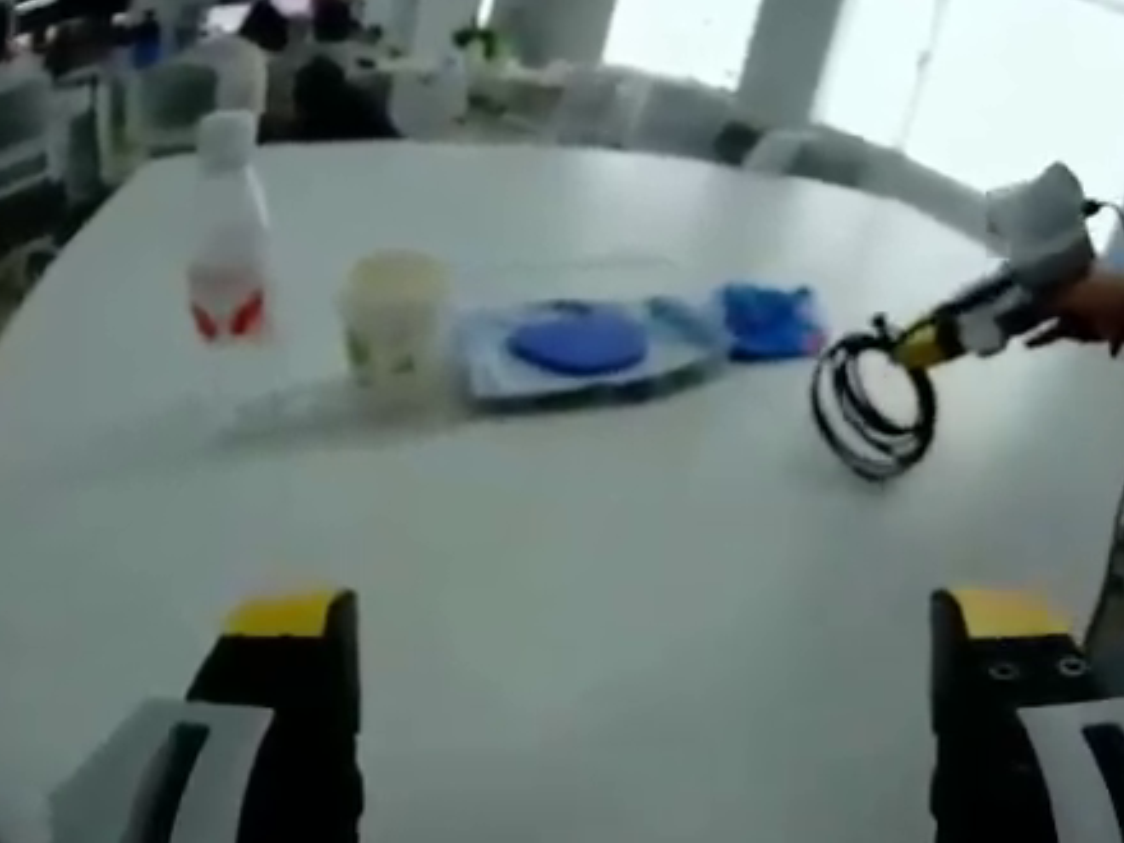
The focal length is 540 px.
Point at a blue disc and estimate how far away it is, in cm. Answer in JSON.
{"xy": [576, 346], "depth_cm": 39.4}
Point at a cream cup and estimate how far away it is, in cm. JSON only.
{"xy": [394, 315], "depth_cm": 26.8}
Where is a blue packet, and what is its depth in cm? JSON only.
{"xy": [772, 315], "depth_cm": 50.4}
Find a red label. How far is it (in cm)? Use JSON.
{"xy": [246, 315], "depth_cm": 22.4}
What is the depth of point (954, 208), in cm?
212.1
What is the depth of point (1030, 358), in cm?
70.1
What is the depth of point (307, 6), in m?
3.72
